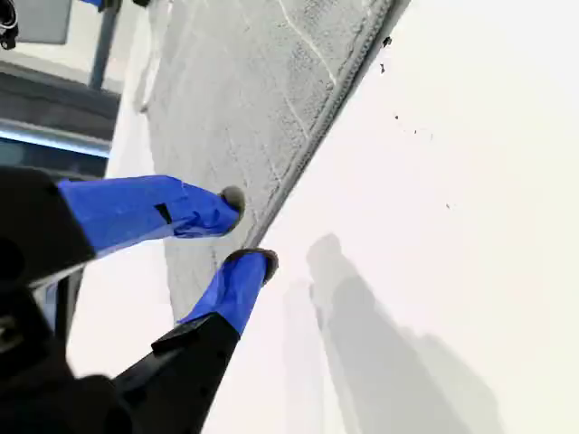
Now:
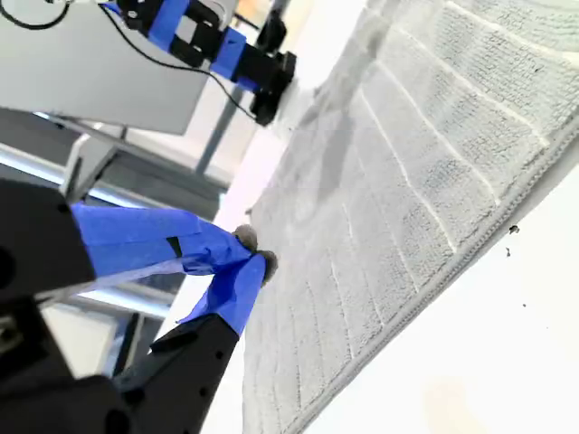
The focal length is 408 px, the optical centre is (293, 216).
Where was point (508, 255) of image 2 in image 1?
[383, 71]
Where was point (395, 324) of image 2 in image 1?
[290, 176]
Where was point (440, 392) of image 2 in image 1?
[335, 227]
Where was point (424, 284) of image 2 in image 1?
[312, 127]
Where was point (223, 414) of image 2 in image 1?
[158, 313]
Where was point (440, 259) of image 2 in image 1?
[323, 96]
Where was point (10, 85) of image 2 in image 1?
out of view
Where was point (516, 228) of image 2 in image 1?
[388, 39]
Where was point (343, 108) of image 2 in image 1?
out of view
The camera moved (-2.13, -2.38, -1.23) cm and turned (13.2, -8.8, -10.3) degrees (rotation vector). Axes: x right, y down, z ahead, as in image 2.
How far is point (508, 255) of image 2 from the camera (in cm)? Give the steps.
Match in image 1: (383, 71)
Lens distortion: small
With the camera's turn undone = (383, 71) rotated by (-13.2, 8.8, 10.3) degrees = (462, 189)
Shift in y = 189 - 255 = -66 px
Pixels from centre = 189 - 216 = -27 px
Depth = (focal length * move down - pixels from centre * move ahead) / shift = (408 * (-2.38) - (-27) * (-1.23)) / (-66) = (-971.04 - 33.21) / (-66) = -1004.25 / (-66) = 15.2 cm
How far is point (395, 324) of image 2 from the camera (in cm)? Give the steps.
Match in image 1: (290, 176)
Lens distortion: small
With the camera's turn undone = (290, 176) rotated by (-13.2, 8.8, 10.3) degrees = (352, 276)
Shift in y = 276 - 324 = -48 px
Pixels from centre = 276 - 216 = 60 px
Depth = (focal length * move down - pixels from centre * move ahead) / shift = (408 * (-2.38) - 60 * (-1.23)) / (-48) = (-971.04 - (-73.8)) / (-48) = -897.24 / (-48) = 18.7 cm
